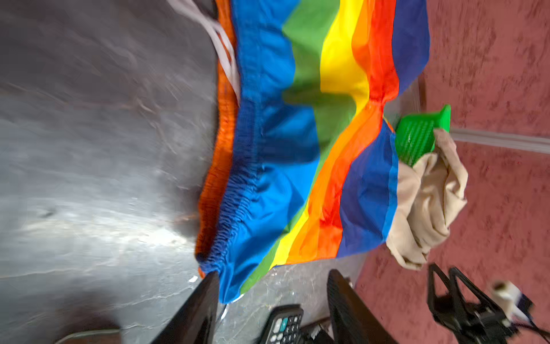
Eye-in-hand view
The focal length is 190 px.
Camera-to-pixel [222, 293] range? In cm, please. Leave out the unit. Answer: 17.4
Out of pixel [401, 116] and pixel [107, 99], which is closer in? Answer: pixel [107, 99]
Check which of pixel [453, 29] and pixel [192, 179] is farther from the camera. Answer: pixel [453, 29]
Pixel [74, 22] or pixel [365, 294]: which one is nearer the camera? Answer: pixel [74, 22]
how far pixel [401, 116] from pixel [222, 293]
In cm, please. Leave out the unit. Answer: 63.6
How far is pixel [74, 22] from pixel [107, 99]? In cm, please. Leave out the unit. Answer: 4.1
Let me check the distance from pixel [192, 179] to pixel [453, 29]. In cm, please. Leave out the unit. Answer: 64.3
